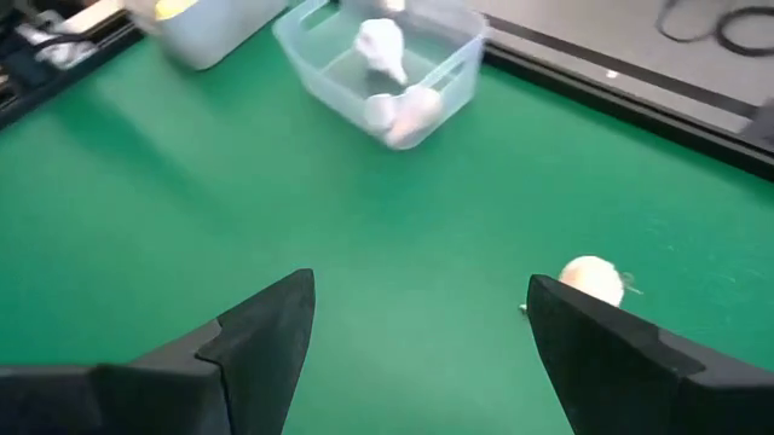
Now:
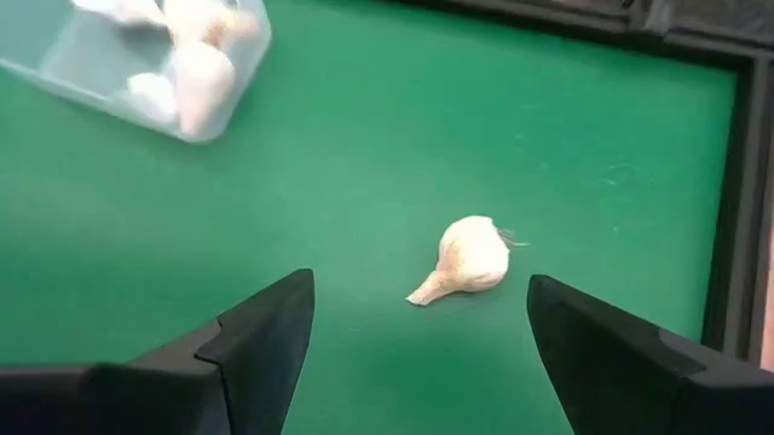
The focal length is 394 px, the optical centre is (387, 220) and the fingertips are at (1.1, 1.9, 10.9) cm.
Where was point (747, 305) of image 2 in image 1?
out of view
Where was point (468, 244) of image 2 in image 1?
[586, 275]
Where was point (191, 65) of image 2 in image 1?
[416, 97]
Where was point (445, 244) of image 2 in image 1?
[567, 270]
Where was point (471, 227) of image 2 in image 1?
[592, 263]
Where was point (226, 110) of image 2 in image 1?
[423, 134]
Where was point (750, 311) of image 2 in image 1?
out of view
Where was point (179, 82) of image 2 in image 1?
[404, 105]
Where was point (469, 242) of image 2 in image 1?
[588, 273]
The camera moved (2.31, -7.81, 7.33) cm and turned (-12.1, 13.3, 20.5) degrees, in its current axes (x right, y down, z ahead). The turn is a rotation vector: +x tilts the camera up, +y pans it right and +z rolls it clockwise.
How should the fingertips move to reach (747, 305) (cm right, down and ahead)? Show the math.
Same point in image 1: out of view, so can't triangulate
Depth by eye ≈ 24.3 cm
Right of the camera ≈ 22.6 cm
Down from the camera ≈ 5.3 cm
Offset = (right, down, depth) − fingertips = (22.6, 5.3, 24.3) − (1.1, 1.9, 10.9) = (21.5, 3.4, 13.4) cm
Would closing now pinch that exact spot? no
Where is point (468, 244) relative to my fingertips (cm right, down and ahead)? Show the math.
Same point in image 1: (586, 275)
Lens distortion: small
With the camera's turn undone = (586, 275) rotated by (12.1, -13.3, -20.5) degrees = (476, 139)
Shift in y = 139 − 244 = -105 px
Pixels from centre = 139 − 220 = -81 px
Depth = (focal length × move down − pixels from centre × move ahead) ÷ shift = (394 × (-7.81) − (-81) × 7.33) ÷ (-105) = (-3077.14 − (-593.73)) ÷ (-105) = -2483.41 ÷ (-105) = 23.7 cm
Right of the camera = (x − centre x) × depth ÷ focal length = (468 − 387) × 23.7 ÷ 394 = 4.9 cm
Down from the camera = (y − centre y) × depth ÷ focal length = (244 − 220) × 23.7 ÷ 394 = 1.4 cm
Offset = (right, down, depth) − fingertips = (4.9, 1.4, 23.7) − (1.1, 1.9, 10.9) = (3.8, -0.5, 12.8) cm
Would closing now pinch that exact spot? no
